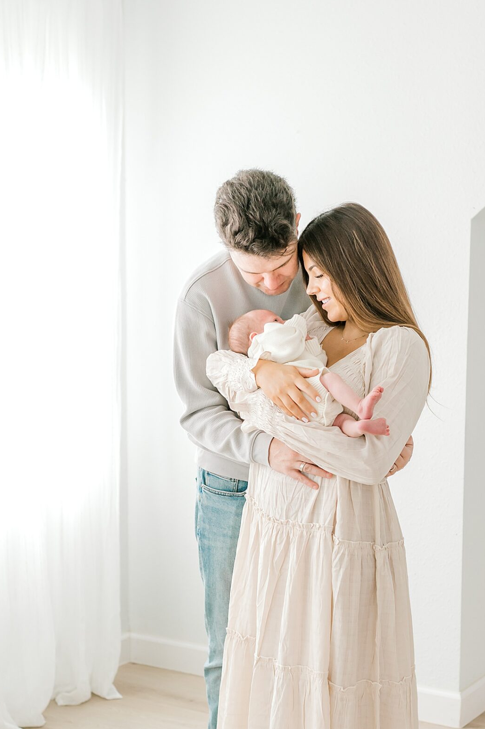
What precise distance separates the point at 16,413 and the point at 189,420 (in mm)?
928

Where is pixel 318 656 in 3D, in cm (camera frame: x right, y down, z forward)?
(16, 61, 196)

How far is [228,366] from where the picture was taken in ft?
7.05

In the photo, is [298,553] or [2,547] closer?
[298,553]

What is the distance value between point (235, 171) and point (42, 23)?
0.78m

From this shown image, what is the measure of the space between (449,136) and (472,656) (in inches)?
65.6

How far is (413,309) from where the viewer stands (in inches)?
115

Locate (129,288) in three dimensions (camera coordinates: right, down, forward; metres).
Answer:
(-0.43, -0.28, 3.68)

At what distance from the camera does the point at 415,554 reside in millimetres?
3071

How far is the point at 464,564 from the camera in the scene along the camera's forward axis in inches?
118

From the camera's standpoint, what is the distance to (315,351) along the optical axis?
2057 mm

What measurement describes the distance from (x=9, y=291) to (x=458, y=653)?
183 centimetres

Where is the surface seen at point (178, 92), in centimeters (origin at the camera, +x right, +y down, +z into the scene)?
(-23, -97, 353)

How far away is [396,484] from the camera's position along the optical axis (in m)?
3.11

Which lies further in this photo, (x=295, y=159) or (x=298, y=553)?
(x=295, y=159)

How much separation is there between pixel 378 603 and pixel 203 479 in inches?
25.5

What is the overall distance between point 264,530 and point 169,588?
64.5 inches

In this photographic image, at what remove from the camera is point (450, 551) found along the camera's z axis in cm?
301

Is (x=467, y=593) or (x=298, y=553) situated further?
(x=467, y=593)

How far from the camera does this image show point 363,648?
6.51 feet

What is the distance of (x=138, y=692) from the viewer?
335 centimetres
